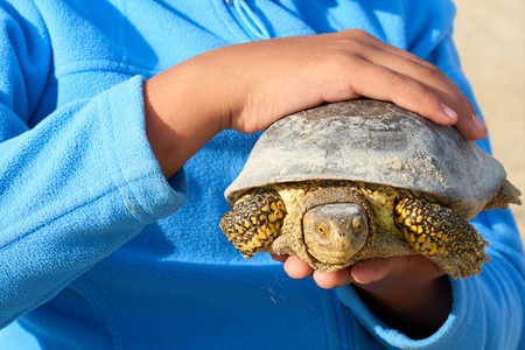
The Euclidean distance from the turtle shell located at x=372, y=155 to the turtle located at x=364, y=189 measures 21 mm.
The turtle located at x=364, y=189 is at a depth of 439 mm.
